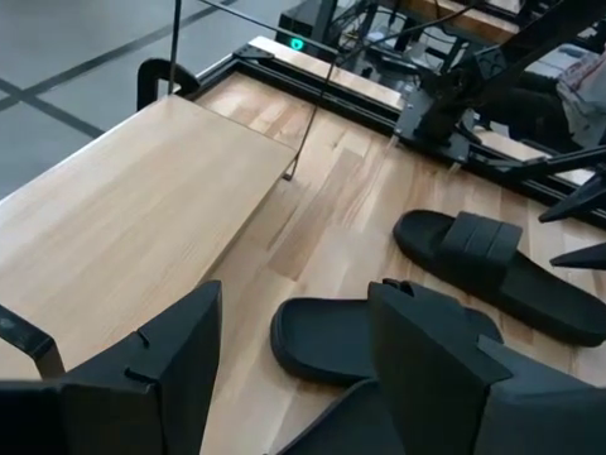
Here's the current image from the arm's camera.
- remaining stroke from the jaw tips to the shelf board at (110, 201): 30.9 centimeters
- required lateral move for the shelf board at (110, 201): left
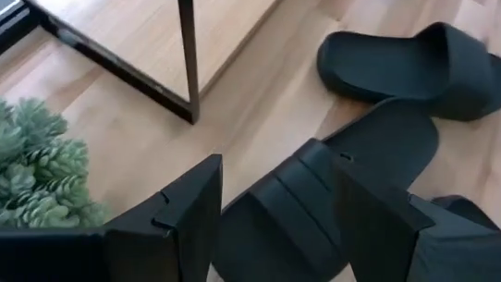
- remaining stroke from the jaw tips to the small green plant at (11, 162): 5.5 centimeters
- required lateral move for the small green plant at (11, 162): left
